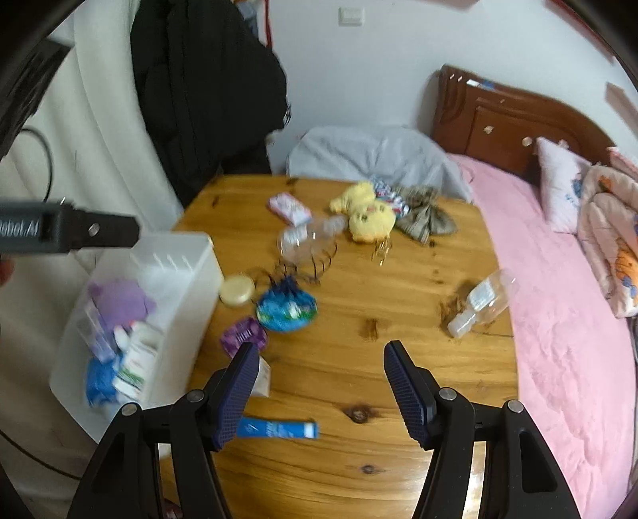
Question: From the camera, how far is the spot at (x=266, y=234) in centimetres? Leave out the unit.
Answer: 42.0

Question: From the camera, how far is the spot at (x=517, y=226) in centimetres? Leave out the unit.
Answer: 56.6

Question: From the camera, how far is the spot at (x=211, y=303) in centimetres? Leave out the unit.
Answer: 31.2

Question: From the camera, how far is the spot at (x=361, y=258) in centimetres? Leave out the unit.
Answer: 38.0

